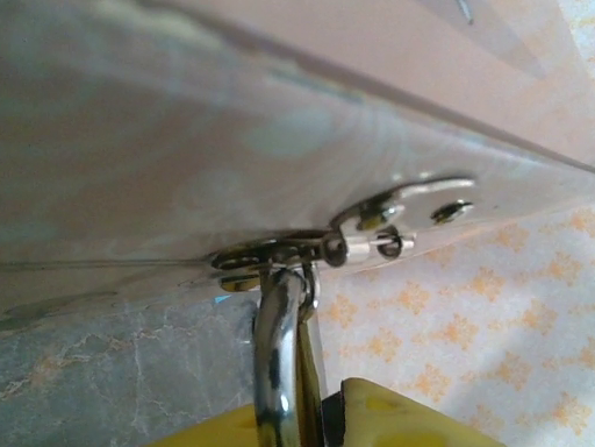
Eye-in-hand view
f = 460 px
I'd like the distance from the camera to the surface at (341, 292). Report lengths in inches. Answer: 31.7
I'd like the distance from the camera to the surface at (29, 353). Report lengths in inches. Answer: 6.7
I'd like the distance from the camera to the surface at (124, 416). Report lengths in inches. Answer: 8.4
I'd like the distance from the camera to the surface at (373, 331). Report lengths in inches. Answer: 30.0
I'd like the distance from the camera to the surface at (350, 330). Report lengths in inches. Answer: 30.4
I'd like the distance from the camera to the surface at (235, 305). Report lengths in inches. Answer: 15.1
